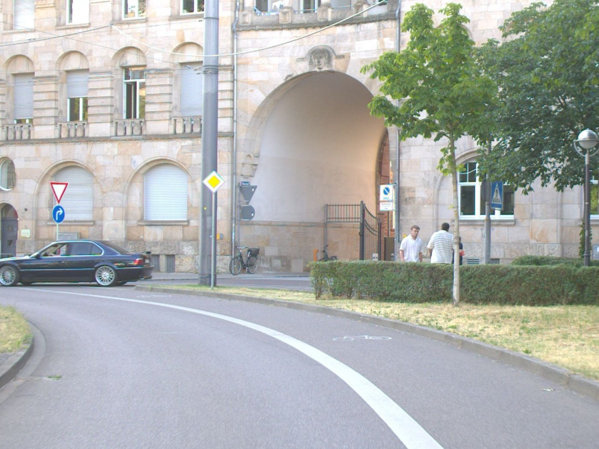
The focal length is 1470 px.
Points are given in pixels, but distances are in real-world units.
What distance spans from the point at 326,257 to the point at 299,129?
6057 mm

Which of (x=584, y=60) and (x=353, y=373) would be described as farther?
(x=584, y=60)

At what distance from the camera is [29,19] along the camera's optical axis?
64.4 metres

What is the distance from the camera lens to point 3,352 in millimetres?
22288

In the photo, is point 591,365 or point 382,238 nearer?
point 591,365

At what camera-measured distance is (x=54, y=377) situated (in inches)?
765

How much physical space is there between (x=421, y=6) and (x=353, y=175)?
12143mm

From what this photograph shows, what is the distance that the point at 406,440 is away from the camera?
41.8ft

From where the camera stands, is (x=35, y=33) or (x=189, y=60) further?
(x=35, y=33)

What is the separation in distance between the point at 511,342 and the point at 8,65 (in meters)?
45.8

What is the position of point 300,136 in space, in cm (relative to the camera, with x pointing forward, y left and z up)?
(6034, -4, 357)

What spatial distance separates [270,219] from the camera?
2325 inches

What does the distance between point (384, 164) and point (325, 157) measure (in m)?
5.09

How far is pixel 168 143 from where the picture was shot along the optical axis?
5995cm

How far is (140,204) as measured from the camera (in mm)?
60680

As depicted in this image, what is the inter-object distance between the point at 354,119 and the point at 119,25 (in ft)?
34.7

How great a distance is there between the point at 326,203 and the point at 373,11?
346 inches

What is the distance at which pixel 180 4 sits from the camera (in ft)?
196

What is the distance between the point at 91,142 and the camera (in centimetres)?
6205

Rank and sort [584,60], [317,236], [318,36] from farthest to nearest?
1. [317,236]
2. [318,36]
3. [584,60]

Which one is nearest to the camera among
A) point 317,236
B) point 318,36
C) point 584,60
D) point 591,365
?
point 591,365

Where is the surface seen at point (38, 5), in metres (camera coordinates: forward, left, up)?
(64.33, 11.35, 9.46)

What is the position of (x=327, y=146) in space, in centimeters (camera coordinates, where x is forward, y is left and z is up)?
(6245, -119, 331)
